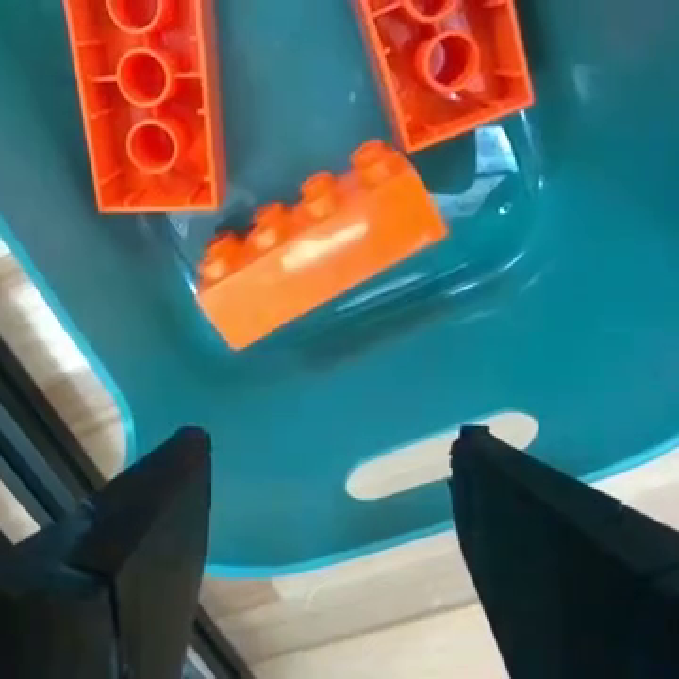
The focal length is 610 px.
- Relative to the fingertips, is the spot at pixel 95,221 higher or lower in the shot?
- In the shot, the spot at pixel 95,221 appears higher than the fingertips.
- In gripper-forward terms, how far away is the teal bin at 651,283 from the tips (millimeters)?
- 35 millimeters ahead.
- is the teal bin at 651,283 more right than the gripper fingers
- yes
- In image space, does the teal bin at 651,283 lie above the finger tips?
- Yes.
